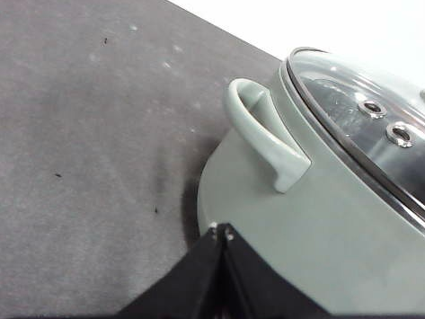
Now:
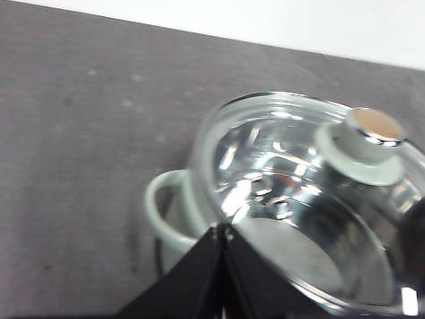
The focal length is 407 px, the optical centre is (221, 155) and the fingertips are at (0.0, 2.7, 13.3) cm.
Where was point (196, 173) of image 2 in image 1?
[277, 97]
